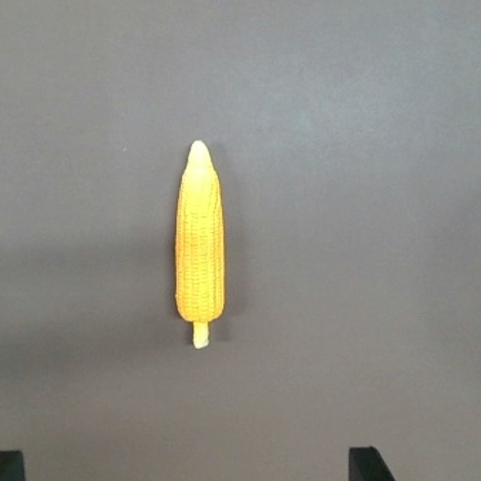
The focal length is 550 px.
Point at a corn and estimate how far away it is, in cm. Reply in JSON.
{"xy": [201, 248], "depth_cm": 53.7}
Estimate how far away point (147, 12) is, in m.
0.542
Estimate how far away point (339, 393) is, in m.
0.604
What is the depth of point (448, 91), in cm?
55.0
